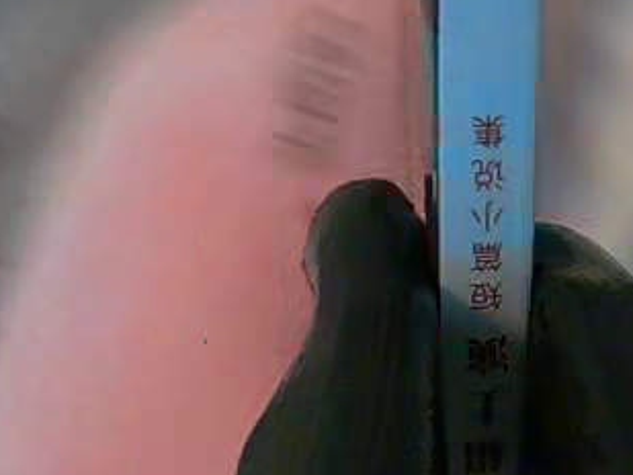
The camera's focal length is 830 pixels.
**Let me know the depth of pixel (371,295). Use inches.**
It's roughly 2.8 in from the lens.

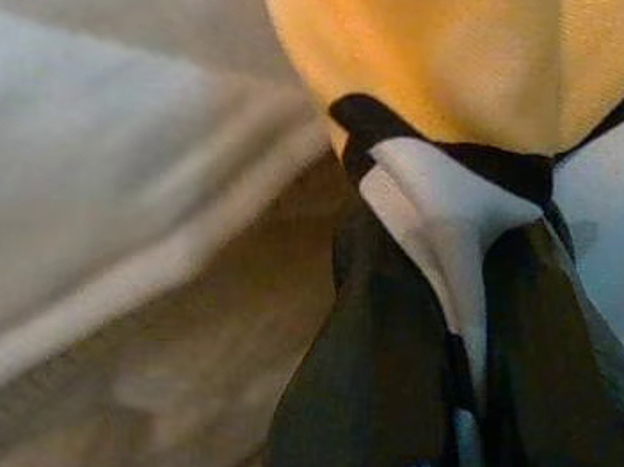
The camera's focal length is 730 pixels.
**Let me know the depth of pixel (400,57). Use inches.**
It's roughly 3.3 in from the lens.

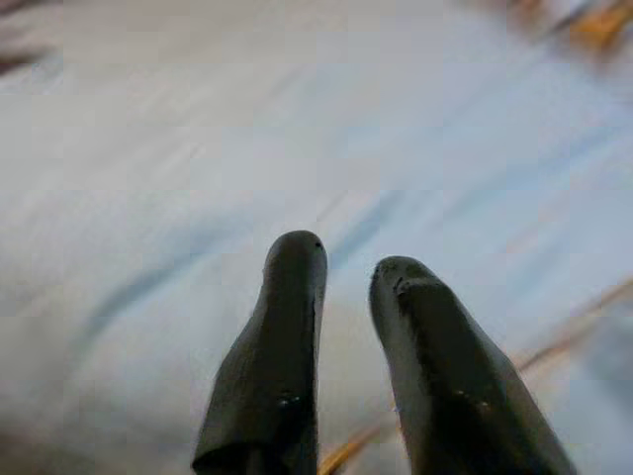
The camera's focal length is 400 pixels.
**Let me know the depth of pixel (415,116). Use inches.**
It's roughly 10.3 in from the lens.

